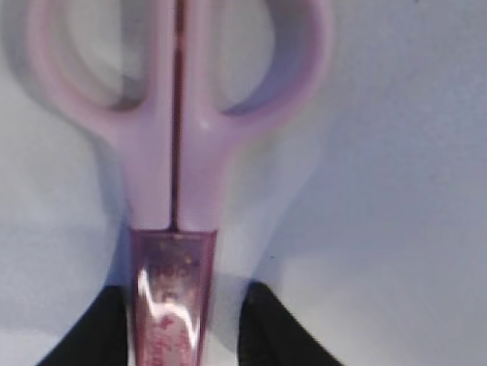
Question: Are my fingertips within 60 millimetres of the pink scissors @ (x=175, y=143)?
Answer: Yes

